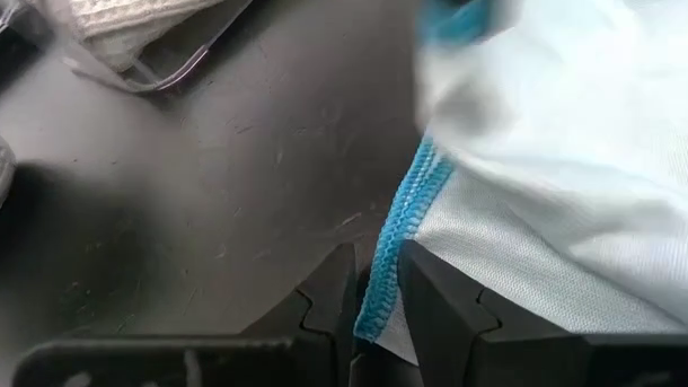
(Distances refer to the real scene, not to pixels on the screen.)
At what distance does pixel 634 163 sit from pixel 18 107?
0.299 metres

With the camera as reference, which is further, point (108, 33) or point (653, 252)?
point (108, 33)

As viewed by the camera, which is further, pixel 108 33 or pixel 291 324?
pixel 108 33

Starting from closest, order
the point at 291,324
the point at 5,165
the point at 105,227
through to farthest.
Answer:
1. the point at 291,324
2. the point at 105,227
3. the point at 5,165

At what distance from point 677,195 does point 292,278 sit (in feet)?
0.357

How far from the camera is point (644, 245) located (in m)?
0.093

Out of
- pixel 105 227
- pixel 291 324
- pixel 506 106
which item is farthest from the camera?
pixel 105 227

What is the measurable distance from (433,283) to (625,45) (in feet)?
0.350

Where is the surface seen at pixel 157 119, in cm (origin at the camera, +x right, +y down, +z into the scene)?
(-8.5, -3.4, 16.5)

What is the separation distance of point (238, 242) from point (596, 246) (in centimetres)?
10.7

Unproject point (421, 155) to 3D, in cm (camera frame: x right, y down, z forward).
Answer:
(2.5, -1.2, 11.8)

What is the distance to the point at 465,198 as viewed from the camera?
0.366 ft

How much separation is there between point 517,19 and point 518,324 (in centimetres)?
11.2

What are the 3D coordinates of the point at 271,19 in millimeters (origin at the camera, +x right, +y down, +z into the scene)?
(-33, -79, 167)

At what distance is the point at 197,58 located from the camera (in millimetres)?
175

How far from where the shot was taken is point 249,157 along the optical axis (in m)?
0.137

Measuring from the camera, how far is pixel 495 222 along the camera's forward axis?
10.8cm

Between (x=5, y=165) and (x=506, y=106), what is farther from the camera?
(x=5, y=165)

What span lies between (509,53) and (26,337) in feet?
0.673

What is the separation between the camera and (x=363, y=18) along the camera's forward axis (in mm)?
149

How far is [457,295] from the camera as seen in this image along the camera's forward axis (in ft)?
0.234

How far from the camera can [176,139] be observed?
155 mm

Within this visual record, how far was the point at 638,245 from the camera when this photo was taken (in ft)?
0.307
